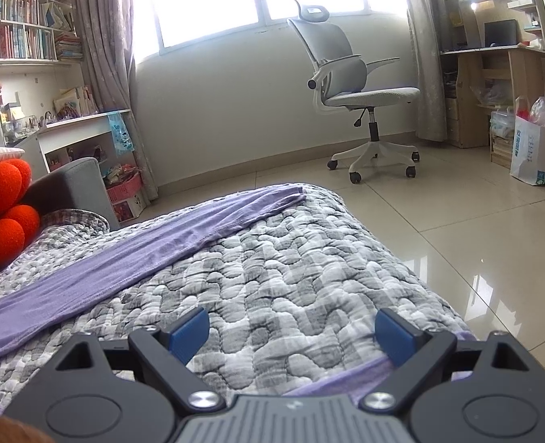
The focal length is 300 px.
The Euclidean distance from the quilt at <310, 280> to the bag at <538, 151> measures 57.1 inches.
The Euclidean distance from the office chair at <355, 94> to the lilac strip at <330, 381> measures 60.5 inches.
The Euclidean distance from point <264, 337> to point <108, 27> measures 90.3 inches.
The Euclidean distance from point <207, 187> to point <262, 159> measures 17.1 inches.
The Euclidean distance from point <262, 244> to point <522, 135> measures 57.7 inches.
